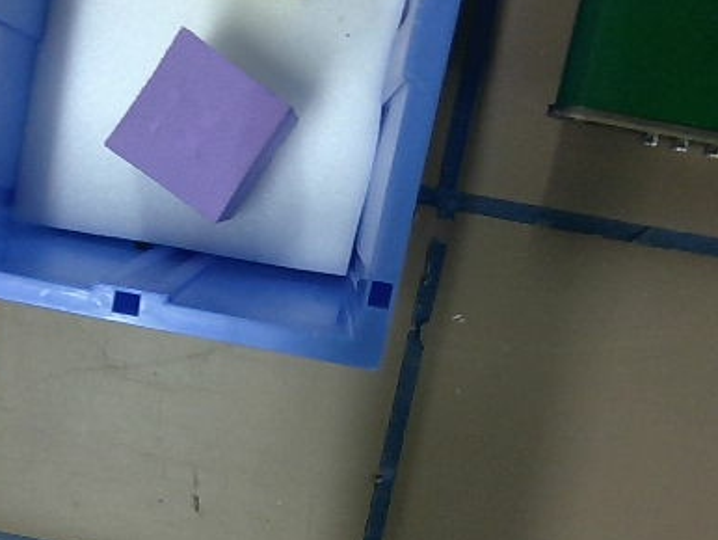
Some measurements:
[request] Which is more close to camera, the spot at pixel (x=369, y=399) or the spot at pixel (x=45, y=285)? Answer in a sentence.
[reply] It's the spot at pixel (x=45, y=285).
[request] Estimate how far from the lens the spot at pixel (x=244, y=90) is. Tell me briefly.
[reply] Looks like 36.6 centimeters.
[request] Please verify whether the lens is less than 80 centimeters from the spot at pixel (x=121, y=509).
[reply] Yes
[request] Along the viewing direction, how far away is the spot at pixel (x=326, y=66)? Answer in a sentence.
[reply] It's 42.2 centimeters away.
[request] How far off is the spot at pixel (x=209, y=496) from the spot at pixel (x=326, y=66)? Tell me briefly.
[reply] About 24.1 centimeters, straight-line.
